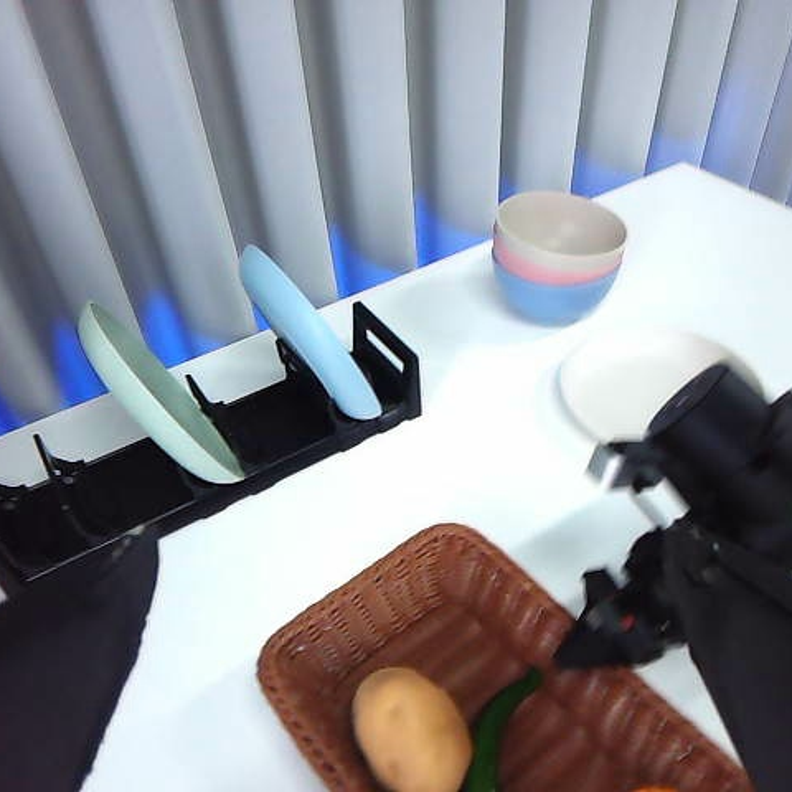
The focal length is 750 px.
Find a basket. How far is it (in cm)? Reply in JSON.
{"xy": [444, 606], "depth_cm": 60.5}
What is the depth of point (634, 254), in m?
1.007
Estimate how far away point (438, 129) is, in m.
0.936
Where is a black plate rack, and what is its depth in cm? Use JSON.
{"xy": [60, 527], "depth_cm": 66.0}
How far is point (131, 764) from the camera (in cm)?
52.6
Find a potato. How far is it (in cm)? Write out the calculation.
Location: (411, 733)
Edge pixels: (355, 729), (467, 729)
Size in pixels = 467 - 355 = 112 px
True size ≈ 7.2 cm
Depth = focal length * true size / size in pixels = 750 * 7.2 / 112 = 48.2 cm
